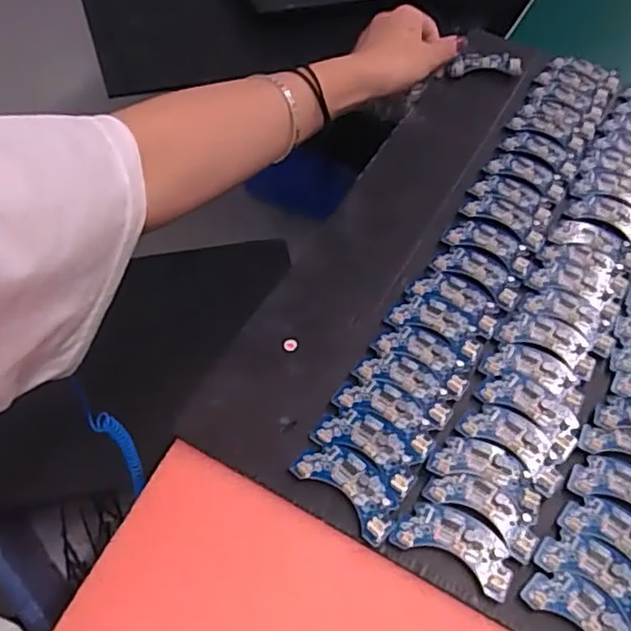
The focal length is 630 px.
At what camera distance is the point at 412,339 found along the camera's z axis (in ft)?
1.34

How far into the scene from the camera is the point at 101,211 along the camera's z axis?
0.32 metres

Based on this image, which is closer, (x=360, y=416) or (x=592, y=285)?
(x=360, y=416)

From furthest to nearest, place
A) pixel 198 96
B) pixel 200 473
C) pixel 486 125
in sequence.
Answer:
pixel 486 125 > pixel 198 96 > pixel 200 473

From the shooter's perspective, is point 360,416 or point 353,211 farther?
point 353,211

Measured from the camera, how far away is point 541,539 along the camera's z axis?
34.0 cm

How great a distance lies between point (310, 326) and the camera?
418 mm

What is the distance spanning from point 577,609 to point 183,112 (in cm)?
35.8

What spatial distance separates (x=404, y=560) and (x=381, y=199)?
0.899 feet

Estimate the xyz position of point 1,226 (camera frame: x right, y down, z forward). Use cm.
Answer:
(-13.0, -3.7, 26.0)

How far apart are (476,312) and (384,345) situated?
70mm

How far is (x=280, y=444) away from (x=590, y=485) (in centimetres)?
18.1

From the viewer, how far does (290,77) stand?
0.45 meters

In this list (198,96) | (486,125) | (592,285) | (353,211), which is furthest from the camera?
(486,125)

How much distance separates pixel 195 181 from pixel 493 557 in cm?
28.0

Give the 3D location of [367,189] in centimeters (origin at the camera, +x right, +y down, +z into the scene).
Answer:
(4.1, -9.9, 50.0)

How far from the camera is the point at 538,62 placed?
57.8 centimetres

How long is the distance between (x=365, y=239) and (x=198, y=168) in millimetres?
141

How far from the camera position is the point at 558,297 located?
0.44m

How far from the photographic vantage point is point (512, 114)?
542 mm

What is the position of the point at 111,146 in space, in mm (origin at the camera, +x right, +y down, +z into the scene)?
(-109, -91, 339)

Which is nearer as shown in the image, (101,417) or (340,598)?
(340,598)

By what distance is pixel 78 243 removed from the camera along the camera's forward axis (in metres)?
0.30
